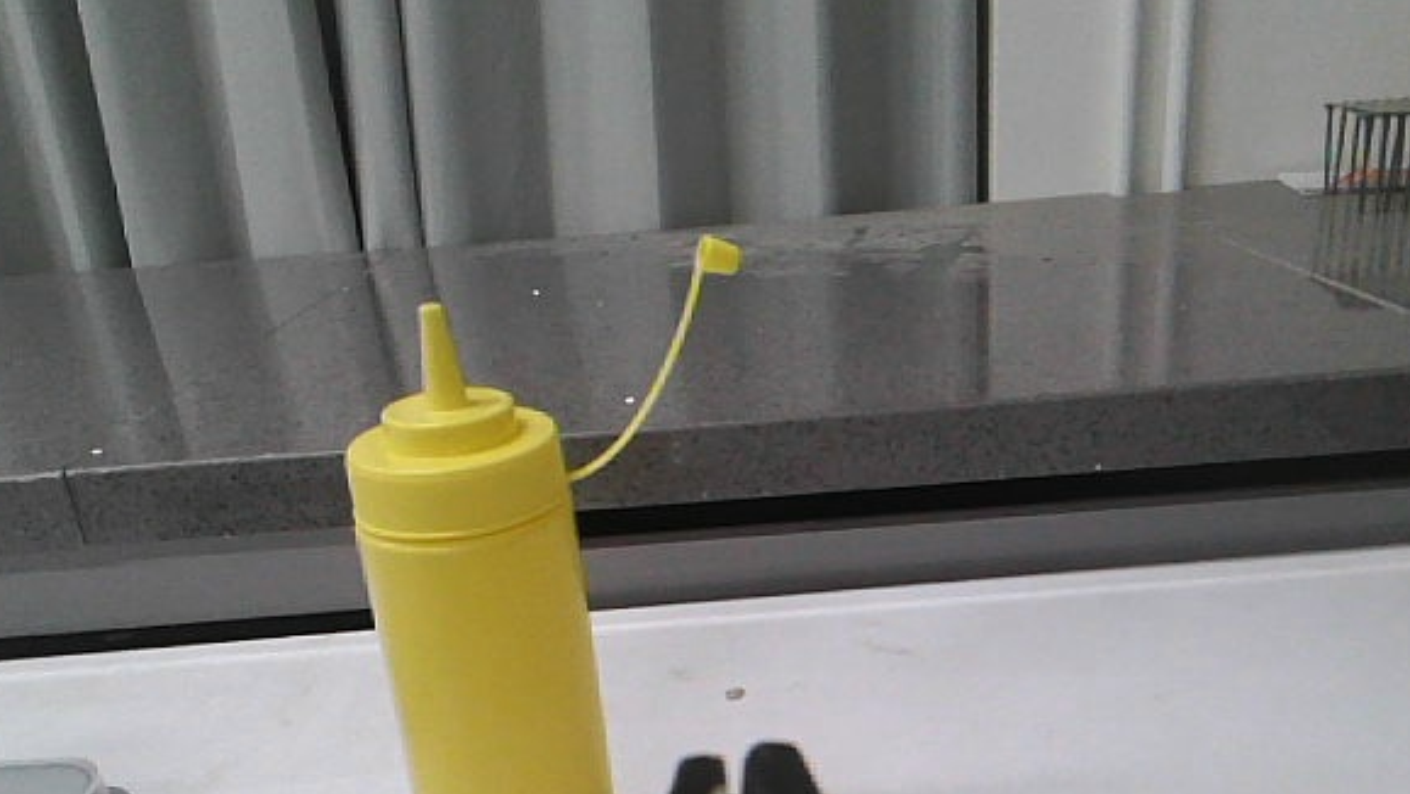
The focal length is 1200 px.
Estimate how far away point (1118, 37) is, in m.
1.10
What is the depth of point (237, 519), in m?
0.57
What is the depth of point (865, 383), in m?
0.62
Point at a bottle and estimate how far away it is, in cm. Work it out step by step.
Location: (466, 534)
Edge pixels: (381, 639), (585, 606)
Size in pixels = √((585 − 381)² + (639 − 606)²) = 207 px
Actual size ≈ 5.9 cm
Depth = focal length × actual size / size in pixels = 1200 × 5.9 / 207 = 34.2 cm
